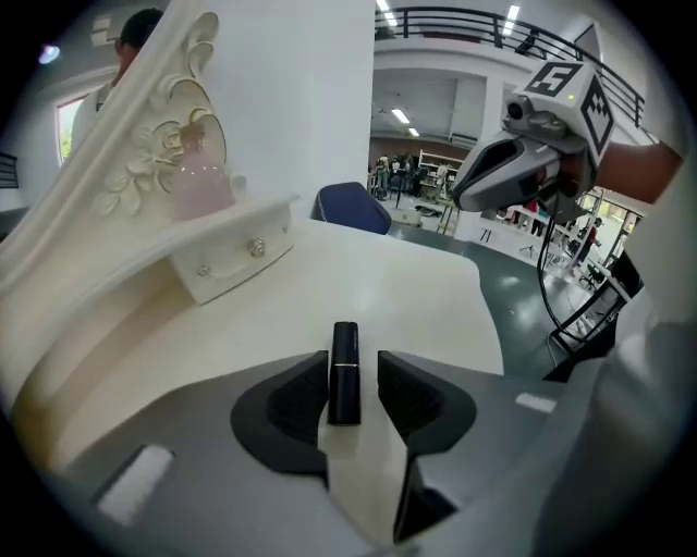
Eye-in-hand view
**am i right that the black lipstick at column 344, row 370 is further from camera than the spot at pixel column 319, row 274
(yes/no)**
no

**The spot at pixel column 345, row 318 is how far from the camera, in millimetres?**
Its depth is about 161 millimetres.

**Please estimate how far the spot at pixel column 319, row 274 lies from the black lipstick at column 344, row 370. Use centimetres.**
approx 13.6 centimetres

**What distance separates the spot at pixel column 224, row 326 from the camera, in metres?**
About 0.138 metres from the camera.

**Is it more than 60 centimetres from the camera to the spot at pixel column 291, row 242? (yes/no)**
no

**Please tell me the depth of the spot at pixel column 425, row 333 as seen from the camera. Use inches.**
Around 5.9 inches.

